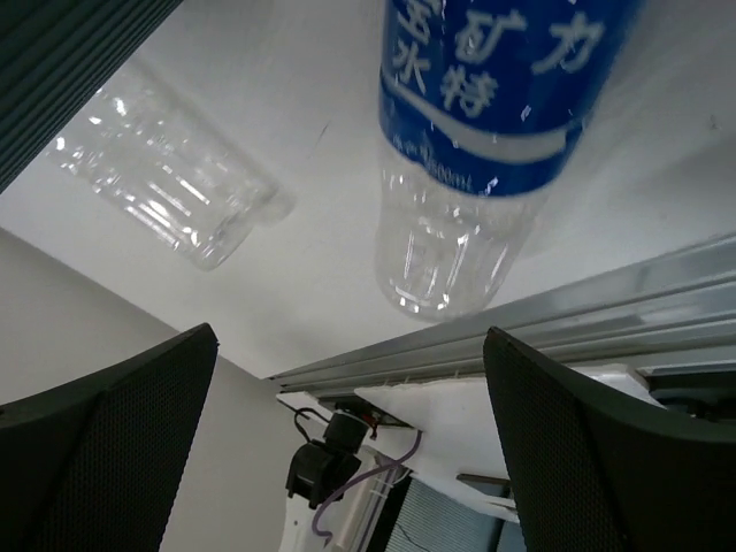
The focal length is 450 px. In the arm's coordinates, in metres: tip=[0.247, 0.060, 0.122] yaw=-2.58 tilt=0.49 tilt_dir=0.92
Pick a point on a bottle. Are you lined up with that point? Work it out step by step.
Bottle: at (491, 83)
Spot straight below the gripper: (464, 131)
Gap right in the picture ~ 0.016 m
Gap up in the picture ~ 0.070 m
Picture right, in the arm's axes = (cos(yaw), sin(yaw)) = (cos(-2.58), sin(-2.58)) = (-0.846, -0.533)
Picture up, in the arm's axes = (-sin(yaw), cos(yaw)) = (0.533, -0.846)
Move = gap right * picture right + gap up * picture up = 0.016 * (-0.846, -0.533) + 0.070 * (0.533, -0.846) = (0.024, -0.068) m
Goal = tip + move = (0.247, 0.060) + (0.024, -0.068) = (0.271, -0.008) m
Length of the move = sqrt(0.024**2 + (-0.068)**2) = 0.072 m
Lined up (within 0.02 m)? 0.072 >= 0.02, so no
